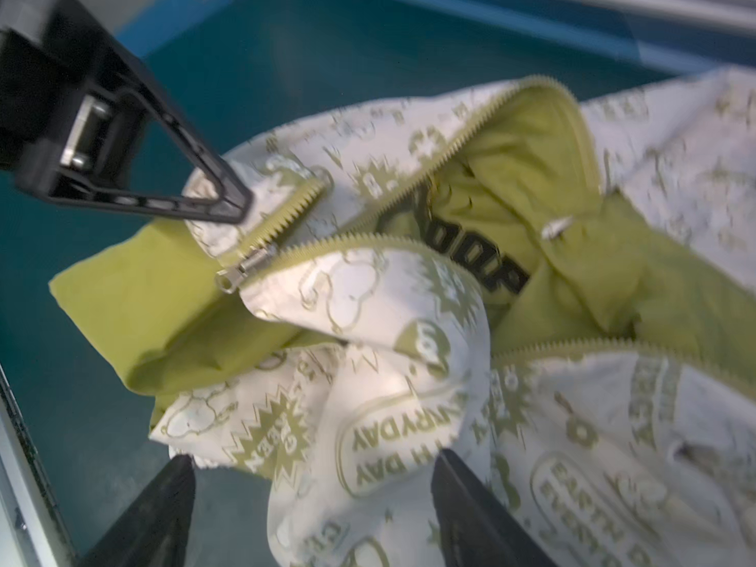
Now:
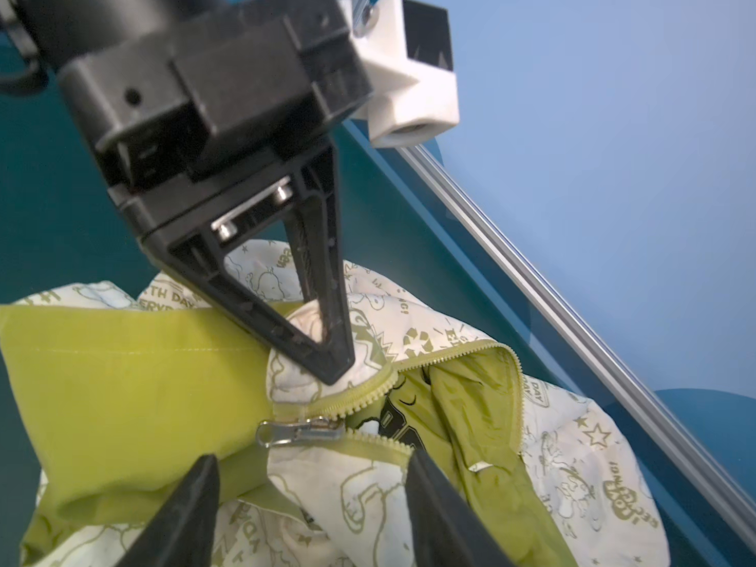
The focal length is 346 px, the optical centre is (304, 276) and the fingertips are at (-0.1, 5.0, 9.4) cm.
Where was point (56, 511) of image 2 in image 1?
[131, 388]
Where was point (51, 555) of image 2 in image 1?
[159, 424]
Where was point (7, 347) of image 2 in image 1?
[63, 304]
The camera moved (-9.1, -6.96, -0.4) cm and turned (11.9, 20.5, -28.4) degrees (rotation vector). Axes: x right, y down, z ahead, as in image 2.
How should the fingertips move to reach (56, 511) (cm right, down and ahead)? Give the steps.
Match in image 1: (131, 388)
Lens distortion: small
Corrected for the turn = (131, 388) rotated by (-11.9, -20.5, 28.4) degrees = (-166, 345)
Disparity in x = -166 - 56 = -222 px
Pixels from centre = -166 - 304 = -470 px
Depth = (focal length * move right - pixels from centre * move ahead) / disparity = (346 * (-9.1) - (-470) * (-0.4)) / (-222) = (-3148.6 - 188) / (-222) = -3336.6 / (-222) = 15.0 cm
Right of the camera: about -10.8 cm
Down from the camera: about 9.6 cm
Offset = (right, down, depth) - fingertips = (-10.8, 9.6, 15.0) - (-0.1, 5.0, 9.4) = (-10.7, 4.6, 5.6) cm
Between the fingers? no
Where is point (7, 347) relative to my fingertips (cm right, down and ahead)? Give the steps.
Match in image 1: (63, 304)
Lens distortion: small
Corrected for the turn = (63, 304) rotated by (-11.9, -20.5, 28.4) degrees = (-187, 192)
Disparity in x = -187 - 7 = -194 px
Pixels from centre = -187 - 304 = -491 px
Depth = (focal length * move right - pixels from centre * move ahead) / disparity = (346 * (-9.1) - (-491) * (-0.4)) / (-194) = (-3148.6 - 196.4) / (-194) = -3345 / (-194) = 17.2 cm
Right of the camera: about -14.8 cm
Down from the camera: about 3.4 cm
Offset = (right, down, depth) - fingertips = (-14.8, 3.4, 17.2) - (-0.1, 5.0, 9.4) = (-14.7, -1.6, 7.8) cm
Between the fingers? no
